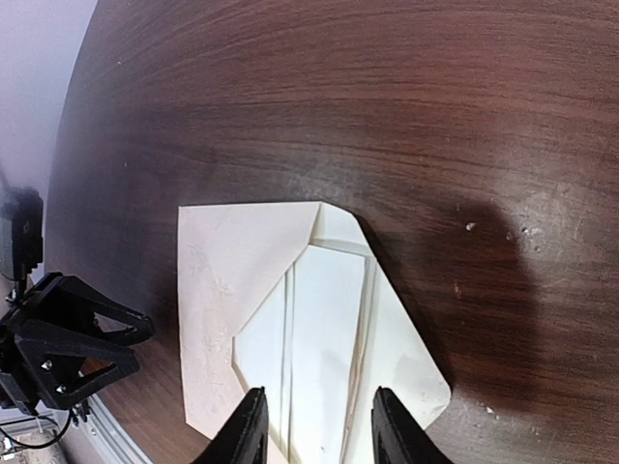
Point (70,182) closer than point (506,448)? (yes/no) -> No
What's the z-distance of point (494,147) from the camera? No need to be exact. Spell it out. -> Eleven centimetres
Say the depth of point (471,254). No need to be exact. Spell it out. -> Twelve centimetres
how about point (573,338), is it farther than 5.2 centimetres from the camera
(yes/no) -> Yes
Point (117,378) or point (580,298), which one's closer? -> Point (580,298)
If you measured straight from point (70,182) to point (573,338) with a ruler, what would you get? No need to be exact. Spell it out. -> Fifty-three centimetres
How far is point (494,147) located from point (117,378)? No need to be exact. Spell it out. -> Twenty-four centimetres
